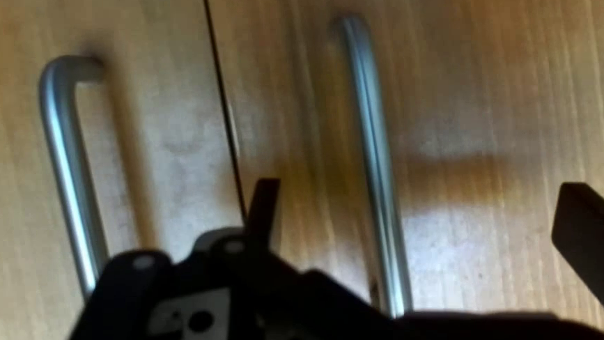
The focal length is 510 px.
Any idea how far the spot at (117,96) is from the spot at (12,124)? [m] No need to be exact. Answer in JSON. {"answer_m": 0.04}
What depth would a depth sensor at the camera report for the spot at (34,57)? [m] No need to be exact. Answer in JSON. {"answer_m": 0.18}
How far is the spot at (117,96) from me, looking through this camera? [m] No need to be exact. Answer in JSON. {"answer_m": 0.18}
